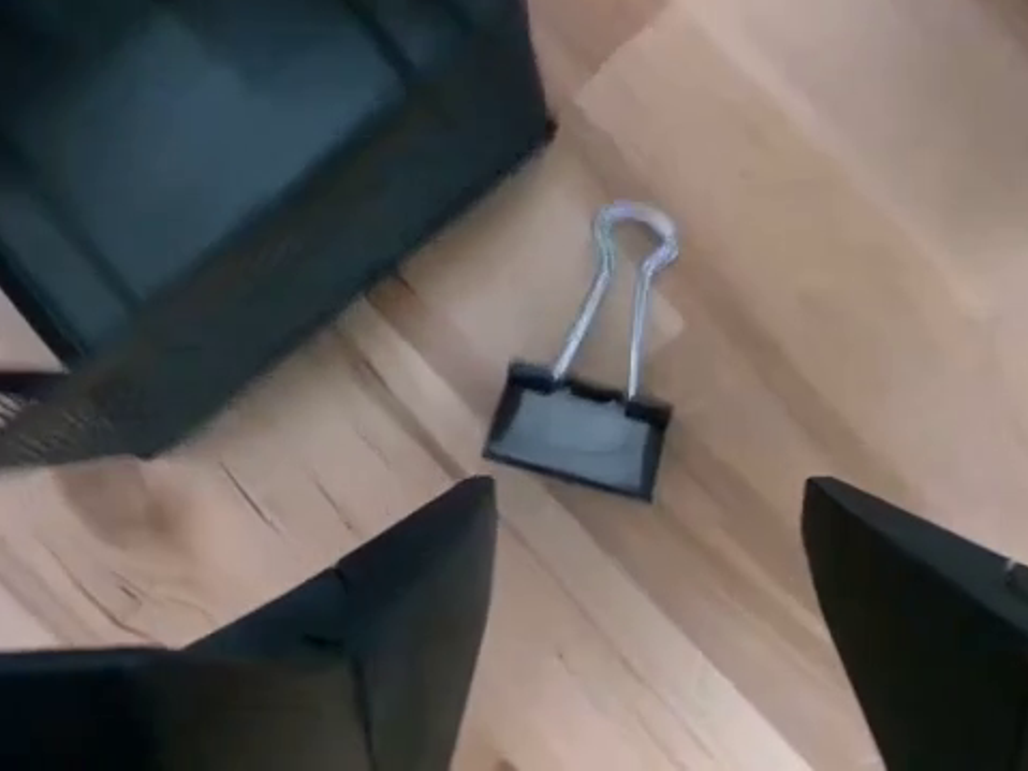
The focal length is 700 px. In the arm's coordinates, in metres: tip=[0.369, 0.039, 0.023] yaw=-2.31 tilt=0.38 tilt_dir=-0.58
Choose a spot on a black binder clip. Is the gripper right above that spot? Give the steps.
Black binder clip: pixel (584, 419)
Where the gripper would land: (655, 480)
Gap right in the image ≈ -0.014 m
Gap up in the image ≈ 0.013 m
Image right, in the arm's axes = (cos(yaw), sin(yaw)) = (cos(-2.31), sin(-2.31)) = (-0.674, -0.739)
Image up, in the arm's axes = (-sin(yaw), cos(yaw)) = (0.739, -0.674)
Move = gap right × image right + gap up × image up = -0.014 × (-0.674, -0.739) + 0.013 × (0.739, -0.674) = (0.019, 0.002) m
New position = tip + move = (0.369, 0.039) + (0.019, 0.002) = (0.388, 0.041) m
Distance to move = √(0.019² + 0.002²) = 0.019 m
Lined up (within 0.02 m)? 0.019 < 0.02, so yes
